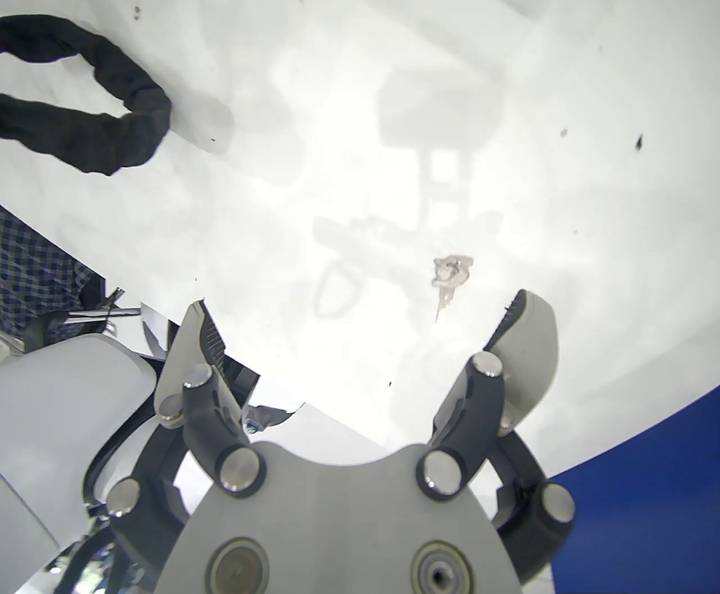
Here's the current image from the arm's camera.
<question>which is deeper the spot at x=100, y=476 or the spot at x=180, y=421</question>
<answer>The spot at x=100, y=476 sits farther back.</answer>
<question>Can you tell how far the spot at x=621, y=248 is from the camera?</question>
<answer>Looks like 167 millimeters.</answer>
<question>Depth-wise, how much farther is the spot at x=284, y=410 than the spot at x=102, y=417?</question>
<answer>Approximately 498 millimeters.</answer>
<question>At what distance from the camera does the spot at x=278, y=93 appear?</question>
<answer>I'd estimate 183 millimeters.</answer>
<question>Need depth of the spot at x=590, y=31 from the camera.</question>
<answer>Maybe 123 millimeters.</answer>
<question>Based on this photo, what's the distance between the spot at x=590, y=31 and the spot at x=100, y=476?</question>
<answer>About 606 millimeters, straight-line.</answer>
